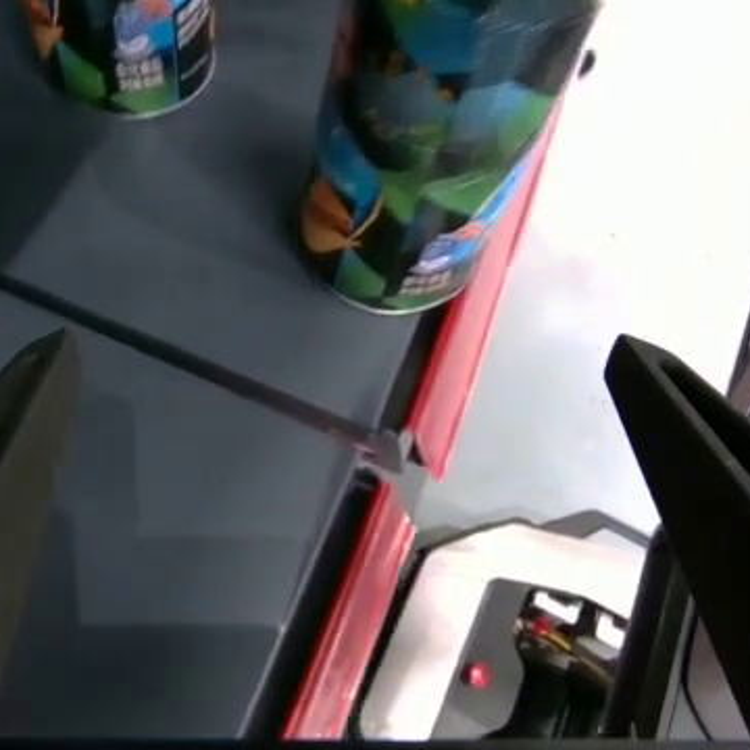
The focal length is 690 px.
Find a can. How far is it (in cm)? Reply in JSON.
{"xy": [453, 69], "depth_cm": 15.5}
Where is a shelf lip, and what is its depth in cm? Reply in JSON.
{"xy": [453, 367], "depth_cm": 24.4}
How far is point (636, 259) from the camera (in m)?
1.405
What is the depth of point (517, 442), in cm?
121.9
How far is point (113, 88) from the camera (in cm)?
24.7
